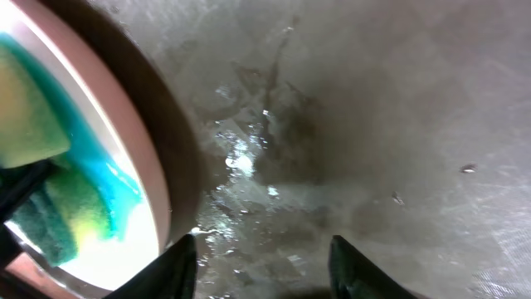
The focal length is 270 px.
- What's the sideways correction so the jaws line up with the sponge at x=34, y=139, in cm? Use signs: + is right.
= -10
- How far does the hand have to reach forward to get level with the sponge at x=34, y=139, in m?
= 0.04
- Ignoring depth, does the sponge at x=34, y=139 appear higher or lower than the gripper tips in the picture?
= higher
